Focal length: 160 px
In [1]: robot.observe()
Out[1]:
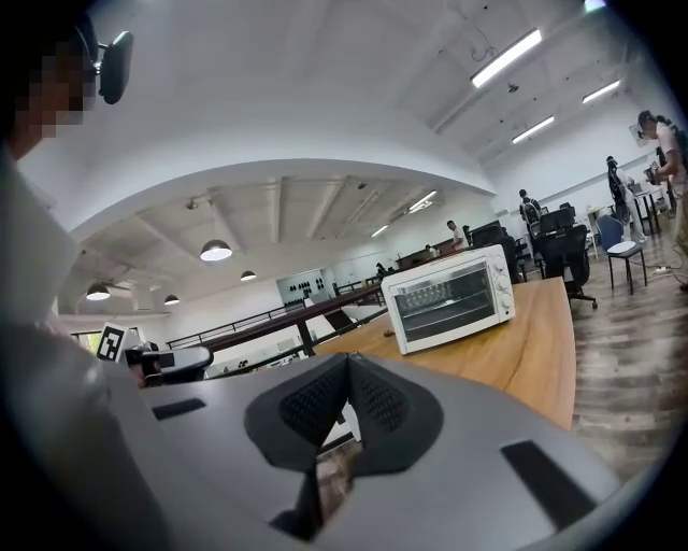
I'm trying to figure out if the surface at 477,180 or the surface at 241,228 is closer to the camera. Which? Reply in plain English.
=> The surface at 477,180, by the look of it.
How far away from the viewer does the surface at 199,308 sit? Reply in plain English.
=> 4.52 m, roughly.
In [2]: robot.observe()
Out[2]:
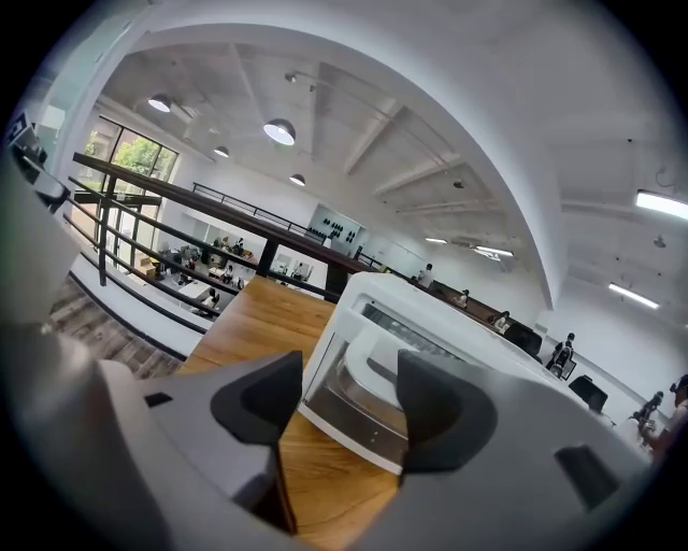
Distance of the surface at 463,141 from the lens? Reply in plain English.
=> About 0.83 m.
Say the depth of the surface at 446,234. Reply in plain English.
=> It's about 5.28 m away.
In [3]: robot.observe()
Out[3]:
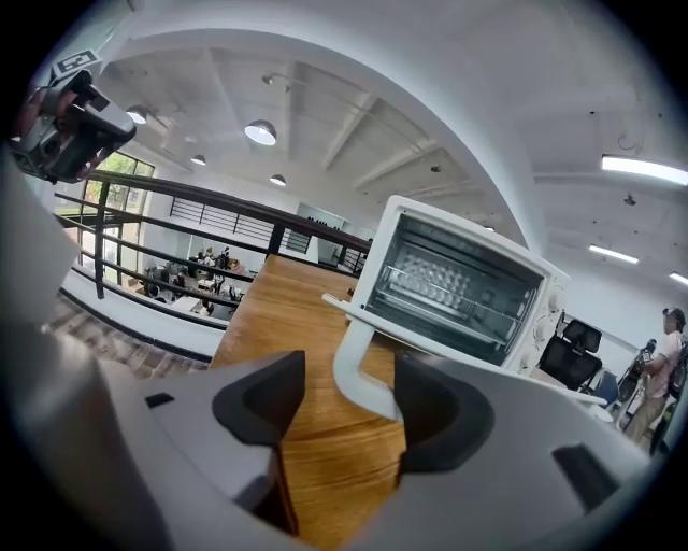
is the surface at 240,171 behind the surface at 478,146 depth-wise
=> Yes
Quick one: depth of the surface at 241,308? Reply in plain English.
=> The surface at 241,308 sits about 0.24 m away.
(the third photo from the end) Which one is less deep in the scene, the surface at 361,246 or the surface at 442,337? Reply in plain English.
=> The surface at 442,337 is nearer.
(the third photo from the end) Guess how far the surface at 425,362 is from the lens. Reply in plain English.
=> Its depth is about 0.43 m.
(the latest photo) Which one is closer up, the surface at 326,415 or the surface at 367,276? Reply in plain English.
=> The surface at 326,415, by the look of it.
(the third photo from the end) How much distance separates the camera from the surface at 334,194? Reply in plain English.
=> 4.16 m.
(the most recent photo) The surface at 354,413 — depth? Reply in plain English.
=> Roughly 0.14 m from the viewpoint.
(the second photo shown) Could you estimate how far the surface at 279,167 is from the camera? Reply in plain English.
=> Its depth is about 4.83 m.
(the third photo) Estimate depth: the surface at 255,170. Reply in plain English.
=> Approximately 4.62 m.
